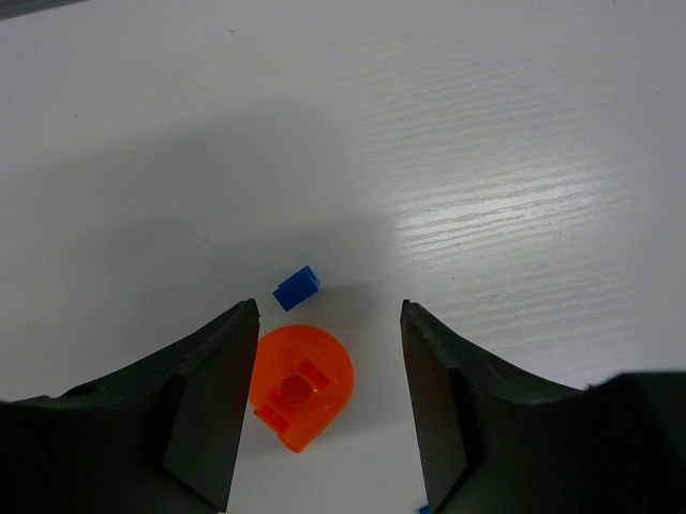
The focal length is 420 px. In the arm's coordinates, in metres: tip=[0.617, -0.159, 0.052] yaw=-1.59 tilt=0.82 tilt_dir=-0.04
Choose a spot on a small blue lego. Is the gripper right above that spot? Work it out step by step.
Small blue lego: at (301, 284)
Going straight down, the gripper lands at: (329, 298)
Error right in the image: about -0.010 m
Error up in the image: about 0.008 m
Image right, in the arm's axes = (cos(yaw), sin(yaw)) = (cos(-1.59), sin(-1.59)) = (-0.019, -1.000)
Image up, in the arm's axes = (-sin(yaw), cos(yaw)) = (1.000, -0.019)
Move = error right * image right + error up * image up = -0.010 * (-0.019, -1.000) + 0.008 * (1.000, -0.019) = (0.008, 0.010) m
Target = tip + move = (0.617, -0.159) + (0.008, 0.010) = (0.625, -0.149) m
Length of the move = sqrt(0.008^2 + 0.010^2) = 0.013 m
Lined up (within 0.02 m)? 0.013 < 0.02, so yes
